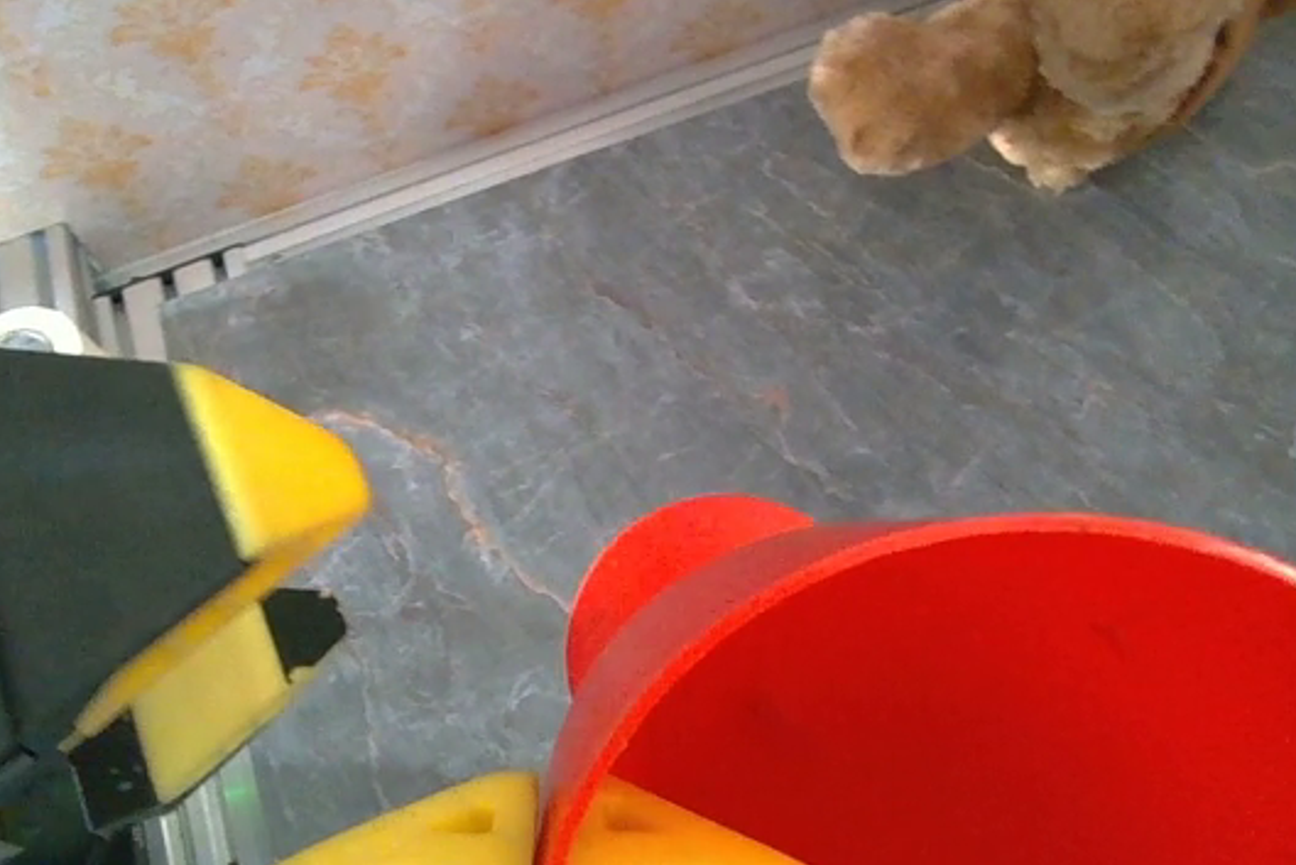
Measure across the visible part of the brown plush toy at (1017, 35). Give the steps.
Actual size: about 17.5 cm
Opposite edges: (829, 35), (1253, 35)
Size in the image = 1253 - 829 = 424 px
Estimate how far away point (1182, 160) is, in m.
0.471
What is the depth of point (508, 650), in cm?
41.1
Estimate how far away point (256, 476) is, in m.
0.146
